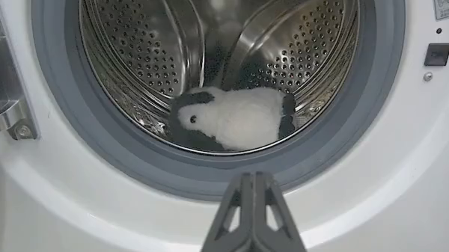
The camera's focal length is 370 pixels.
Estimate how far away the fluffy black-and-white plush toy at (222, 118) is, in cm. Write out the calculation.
True span ≈ 20.7 cm
Opposite edges: (169, 118), (293, 120)
Apparent span = √((293 − 169)² + (120 − 118)²) = 124 px
Distance from the camera = focal length × true span ÷ apparent span = 370 × 20.7 ÷ 124 = 61.8 cm
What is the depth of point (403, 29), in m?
0.336
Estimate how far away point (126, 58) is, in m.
0.721
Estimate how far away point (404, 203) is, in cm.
42.1
